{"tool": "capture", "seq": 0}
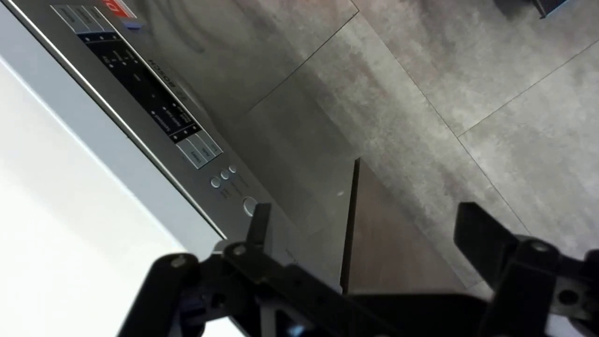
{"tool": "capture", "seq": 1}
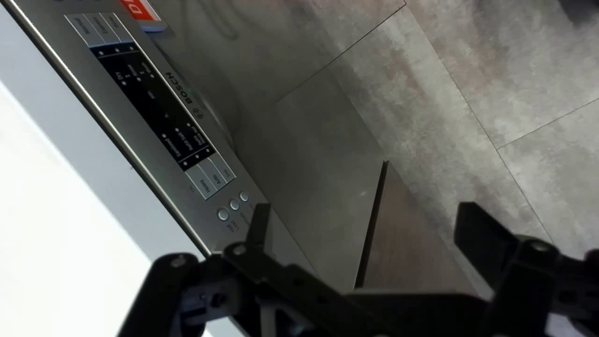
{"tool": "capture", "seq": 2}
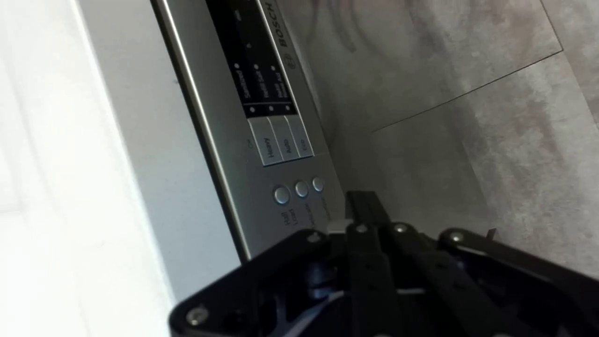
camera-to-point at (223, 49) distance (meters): 0.201
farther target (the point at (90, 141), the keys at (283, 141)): keys at (283, 141)
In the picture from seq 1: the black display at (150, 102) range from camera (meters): 0.290
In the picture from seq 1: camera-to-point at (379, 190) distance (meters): 0.792
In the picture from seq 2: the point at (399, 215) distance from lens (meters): 0.981
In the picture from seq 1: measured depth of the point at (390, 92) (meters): 0.986
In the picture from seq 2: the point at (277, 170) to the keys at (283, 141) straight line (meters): 0.022
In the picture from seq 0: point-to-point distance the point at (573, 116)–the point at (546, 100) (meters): 0.088
